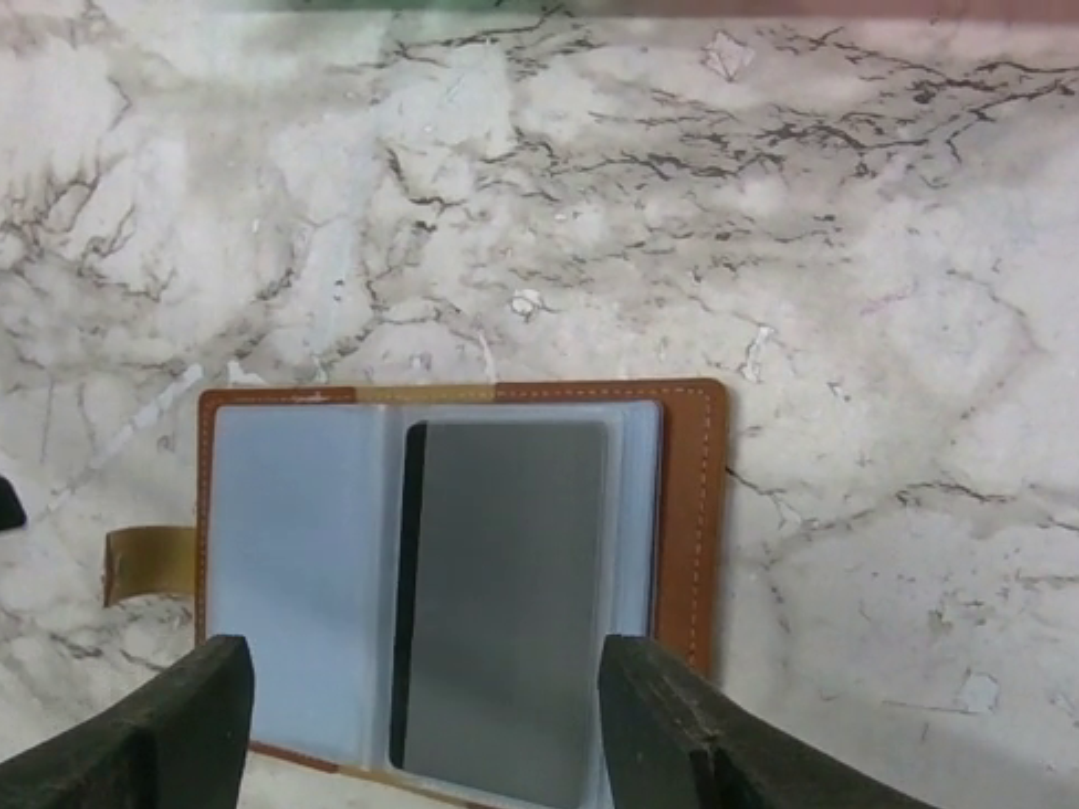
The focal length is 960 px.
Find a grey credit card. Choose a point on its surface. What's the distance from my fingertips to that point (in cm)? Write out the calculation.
Where the fingertips would meet: at (427, 655), depth ≈ 14.9 cm
Grey credit card: at (500, 620), depth ≈ 22.3 cm
Forward = object depth − fingertip depth = 22.3 − 14.9 = 7.4 cm
Right of the fingertips ≈ 1.4 cm
Down from the fingertips ≈ 0.1 cm
Total distance = √(forward² + right² + down²) = √(7.4² + 1.4² + 0.1²) = 7.5 cm
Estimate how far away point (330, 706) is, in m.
0.26
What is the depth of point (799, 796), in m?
0.08
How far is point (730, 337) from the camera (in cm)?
20.4
